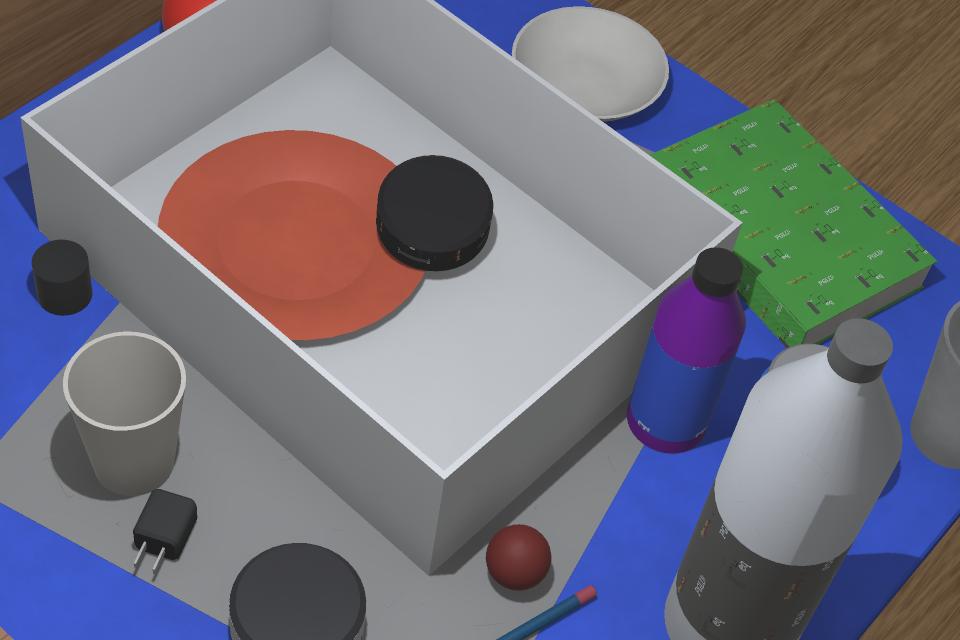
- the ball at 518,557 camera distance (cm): 107.4
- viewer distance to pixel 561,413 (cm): 110.9
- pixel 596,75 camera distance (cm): 139.9
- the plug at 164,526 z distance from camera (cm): 107.7
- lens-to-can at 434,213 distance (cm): 122.3
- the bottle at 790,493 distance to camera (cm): 90.6
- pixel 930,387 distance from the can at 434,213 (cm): 37.1
